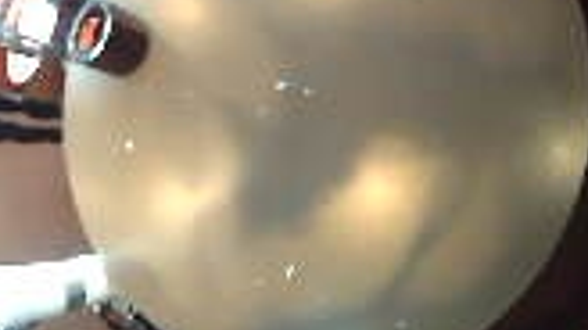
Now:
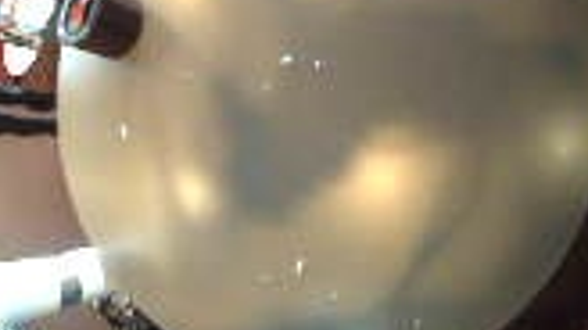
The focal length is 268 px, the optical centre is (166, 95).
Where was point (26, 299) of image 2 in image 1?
[30, 305]
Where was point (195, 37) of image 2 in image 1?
[199, 60]
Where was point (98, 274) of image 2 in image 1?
[101, 279]
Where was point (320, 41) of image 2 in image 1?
[321, 64]
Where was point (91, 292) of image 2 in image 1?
[93, 297]
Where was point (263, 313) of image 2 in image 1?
[260, 317]
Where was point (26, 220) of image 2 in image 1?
[24, 228]
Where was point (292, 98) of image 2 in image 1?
[289, 118]
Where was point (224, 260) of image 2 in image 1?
[224, 267]
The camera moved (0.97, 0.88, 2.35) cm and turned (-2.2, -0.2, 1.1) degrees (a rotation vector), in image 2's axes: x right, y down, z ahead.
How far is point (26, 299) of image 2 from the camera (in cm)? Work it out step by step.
In image 1: (30, 305)
Lens distortion: too large to triangulate
Depth: about 31.7 cm
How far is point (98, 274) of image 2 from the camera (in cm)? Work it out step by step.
In image 1: (101, 279)
Lens distortion: too large to triangulate
Depth: about 41.1 cm
